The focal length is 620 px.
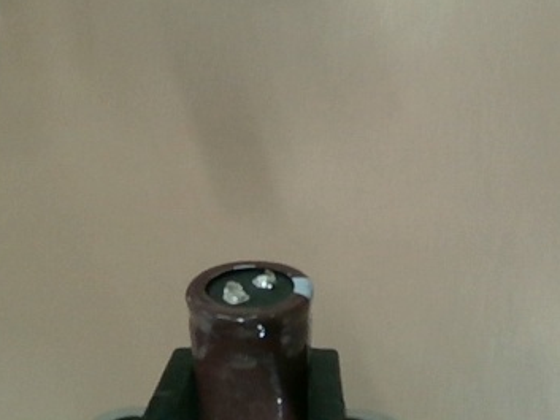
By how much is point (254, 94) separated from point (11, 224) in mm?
145

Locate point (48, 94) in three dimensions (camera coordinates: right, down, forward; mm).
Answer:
(-116, -58, 305)

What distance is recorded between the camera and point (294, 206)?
28.7 cm

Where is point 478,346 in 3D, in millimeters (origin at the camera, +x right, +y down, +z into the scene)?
(89, 61, 278)

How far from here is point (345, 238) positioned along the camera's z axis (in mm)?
284

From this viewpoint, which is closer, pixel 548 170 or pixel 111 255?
pixel 548 170

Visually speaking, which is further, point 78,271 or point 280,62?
point 78,271

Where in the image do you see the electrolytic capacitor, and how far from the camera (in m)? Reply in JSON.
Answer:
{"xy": [249, 398], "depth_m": 0.139}

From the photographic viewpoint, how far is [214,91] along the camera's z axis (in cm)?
28.7

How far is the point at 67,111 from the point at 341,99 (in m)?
0.137

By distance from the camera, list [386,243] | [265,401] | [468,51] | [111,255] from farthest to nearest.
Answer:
1. [111,255]
2. [386,243]
3. [468,51]
4. [265,401]

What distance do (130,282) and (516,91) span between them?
203mm

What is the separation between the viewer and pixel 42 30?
0.301 m

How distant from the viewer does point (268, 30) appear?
0.909ft

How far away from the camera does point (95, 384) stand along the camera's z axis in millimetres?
323

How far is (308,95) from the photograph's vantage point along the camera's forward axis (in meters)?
0.278

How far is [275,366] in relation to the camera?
137mm

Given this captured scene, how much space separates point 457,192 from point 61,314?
0.680 ft
